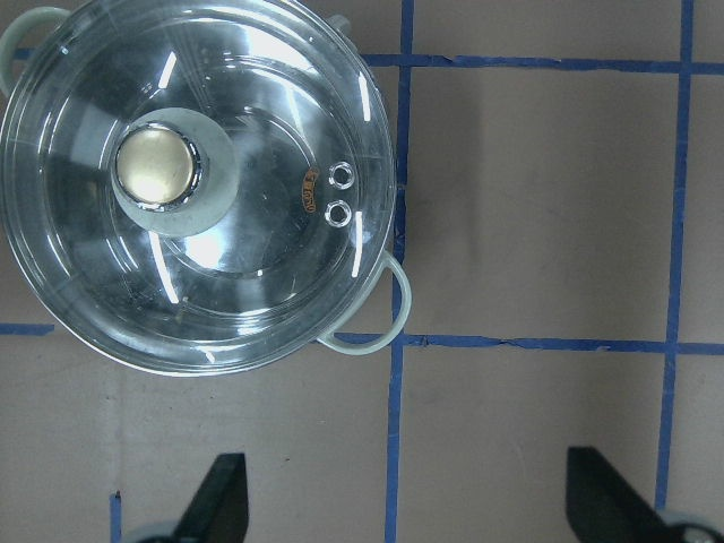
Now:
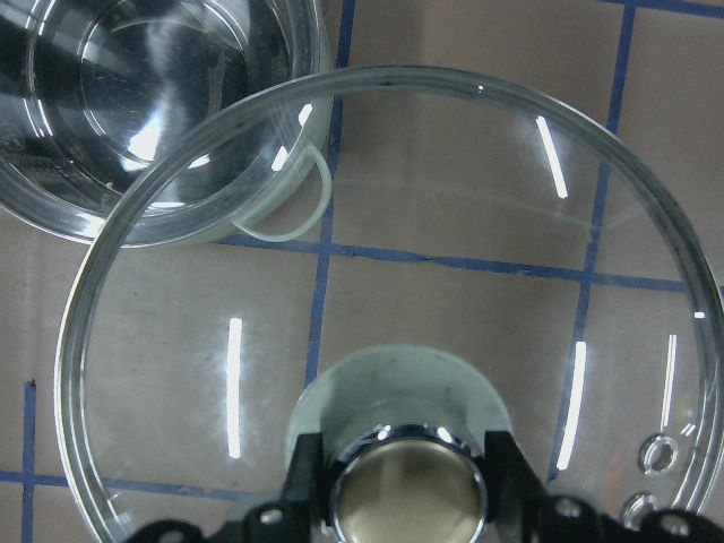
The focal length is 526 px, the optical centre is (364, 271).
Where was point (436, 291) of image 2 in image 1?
[513, 374]
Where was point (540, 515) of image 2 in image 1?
on the gripper
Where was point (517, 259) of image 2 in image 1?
[595, 335]
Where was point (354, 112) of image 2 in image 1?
[416, 203]
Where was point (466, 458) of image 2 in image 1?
moved
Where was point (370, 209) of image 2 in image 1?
[439, 297]
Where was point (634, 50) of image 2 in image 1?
[693, 116]
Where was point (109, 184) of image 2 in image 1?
[187, 299]
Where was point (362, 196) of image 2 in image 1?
[430, 284]
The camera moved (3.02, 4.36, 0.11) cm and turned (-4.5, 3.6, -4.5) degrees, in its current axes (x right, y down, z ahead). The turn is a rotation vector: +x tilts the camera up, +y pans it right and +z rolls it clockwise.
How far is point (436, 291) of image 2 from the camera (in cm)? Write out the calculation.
Same point in image 1: (513, 374)
Lens distortion: small
With the camera's turn undone = (513, 374) rotated by (4.5, -3.6, 4.5) degrees = (470, 340)
Parallax in y = 340 - 291 = 49 px
Pixels from centre = 340 - 271 = 69 px
Depth = (focal length * move down - pixels from centre * move ahead) / parallax = (526 * 4.36 - 69 * 0.11) / 49 = (2293.36 - 7.59) / 49 = 2285.77 / 49 = 46.6 cm
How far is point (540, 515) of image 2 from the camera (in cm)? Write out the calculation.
Same point in image 1: it moves with the camera, so can't triangulate
Depth by eye ~ 10.9 cm
